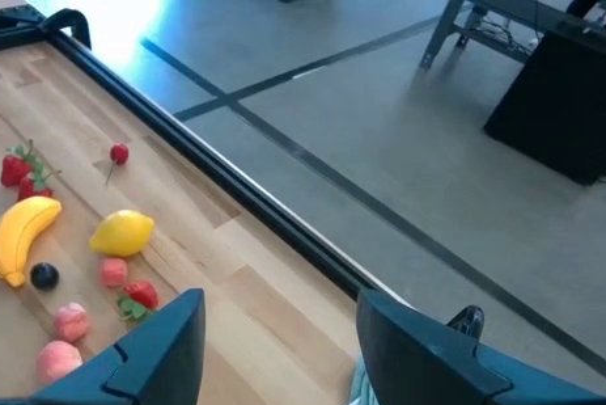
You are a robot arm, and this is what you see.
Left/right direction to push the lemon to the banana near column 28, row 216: left.
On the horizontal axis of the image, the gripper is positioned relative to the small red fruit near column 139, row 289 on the right.
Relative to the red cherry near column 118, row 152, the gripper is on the right.
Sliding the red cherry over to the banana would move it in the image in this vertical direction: down.
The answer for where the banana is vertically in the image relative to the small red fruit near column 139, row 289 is up.
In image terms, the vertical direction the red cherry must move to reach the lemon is down.
